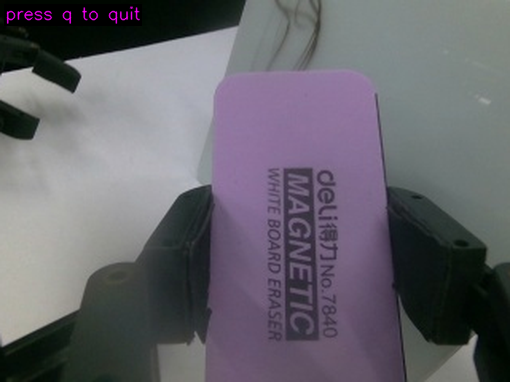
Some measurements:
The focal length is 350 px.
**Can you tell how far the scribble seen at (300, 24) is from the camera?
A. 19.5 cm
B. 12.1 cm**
A.

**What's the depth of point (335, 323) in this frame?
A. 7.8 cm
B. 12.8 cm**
A.

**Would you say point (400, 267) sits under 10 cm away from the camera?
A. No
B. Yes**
B.

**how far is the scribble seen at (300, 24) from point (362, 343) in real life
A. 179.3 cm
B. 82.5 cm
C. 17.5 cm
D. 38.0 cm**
C.

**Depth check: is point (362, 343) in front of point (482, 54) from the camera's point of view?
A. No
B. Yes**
B.

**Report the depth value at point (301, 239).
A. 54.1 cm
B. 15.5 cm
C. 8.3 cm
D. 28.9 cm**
C.

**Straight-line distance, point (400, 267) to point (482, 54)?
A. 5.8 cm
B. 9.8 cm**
B.

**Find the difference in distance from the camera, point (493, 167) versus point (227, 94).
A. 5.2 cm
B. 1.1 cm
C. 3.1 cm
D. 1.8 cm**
C.

